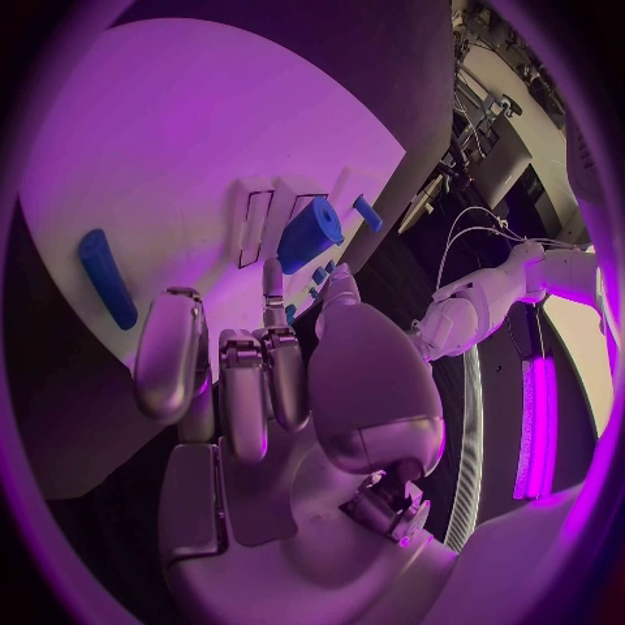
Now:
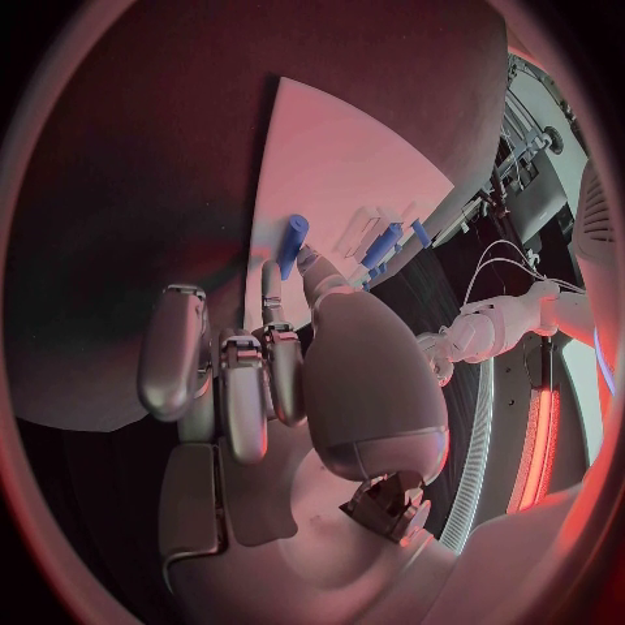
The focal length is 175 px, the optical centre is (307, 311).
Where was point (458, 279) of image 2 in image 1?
[429, 260]
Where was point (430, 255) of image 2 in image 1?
[398, 243]
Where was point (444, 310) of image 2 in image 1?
[419, 295]
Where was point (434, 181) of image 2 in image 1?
[372, 134]
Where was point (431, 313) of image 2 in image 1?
[406, 300]
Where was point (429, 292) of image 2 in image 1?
[401, 279]
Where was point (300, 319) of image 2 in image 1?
hidden
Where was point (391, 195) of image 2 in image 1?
[293, 155]
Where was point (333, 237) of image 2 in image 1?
[208, 243]
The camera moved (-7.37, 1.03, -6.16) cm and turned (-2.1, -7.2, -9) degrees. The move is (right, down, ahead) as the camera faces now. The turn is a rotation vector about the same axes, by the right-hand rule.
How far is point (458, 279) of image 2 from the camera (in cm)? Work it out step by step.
In image 1: (429, 260)
Lens distortion: too large to triangulate
Depth ~ 184.5 cm
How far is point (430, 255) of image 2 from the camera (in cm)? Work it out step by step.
In image 1: (398, 243)
Lens distortion: too large to triangulate
Depth ~ 193.4 cm
